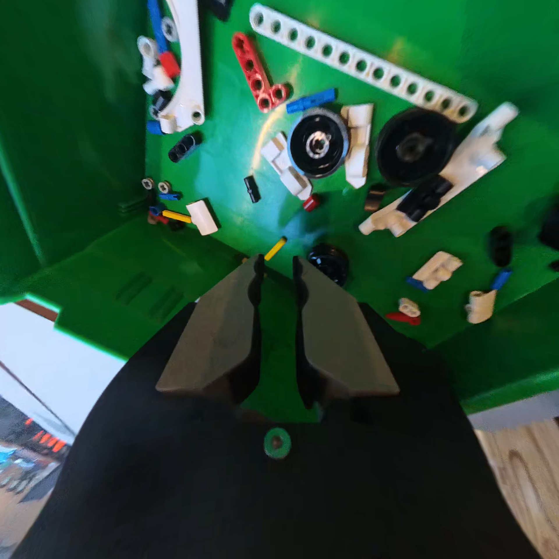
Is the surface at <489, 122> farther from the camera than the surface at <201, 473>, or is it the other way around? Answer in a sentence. The surface at <489, 122> is further away.
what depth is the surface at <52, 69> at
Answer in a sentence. The surface at <52, 69> sits about 0.093 m away.
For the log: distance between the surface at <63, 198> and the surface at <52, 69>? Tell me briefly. About 0.057 m apart.
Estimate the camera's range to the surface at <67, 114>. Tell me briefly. Roughly 0.105 m from the viewpoint.
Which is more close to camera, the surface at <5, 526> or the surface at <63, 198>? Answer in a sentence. That's the surface at <63, 198>.
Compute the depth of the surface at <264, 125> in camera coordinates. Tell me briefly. Depth: 0.129 m.
